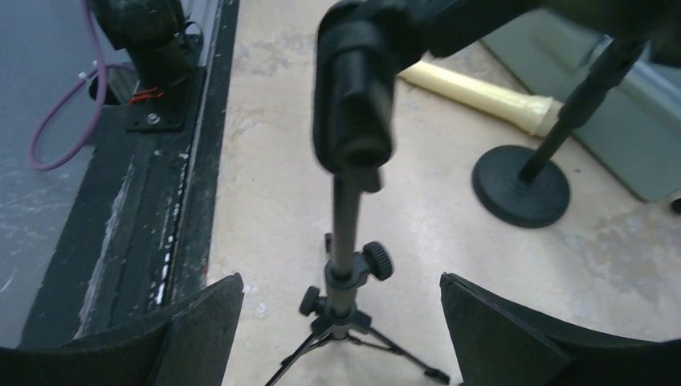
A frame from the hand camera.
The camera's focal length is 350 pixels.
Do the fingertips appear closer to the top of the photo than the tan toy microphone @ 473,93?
no
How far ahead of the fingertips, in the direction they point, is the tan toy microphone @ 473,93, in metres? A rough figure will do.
approx. 0.34 metres
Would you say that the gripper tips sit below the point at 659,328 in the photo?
no
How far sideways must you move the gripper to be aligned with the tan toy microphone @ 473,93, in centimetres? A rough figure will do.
right: 17 centimetres
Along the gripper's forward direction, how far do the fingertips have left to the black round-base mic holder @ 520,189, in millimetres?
approx. 205 millimetres
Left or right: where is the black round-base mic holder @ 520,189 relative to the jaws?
right
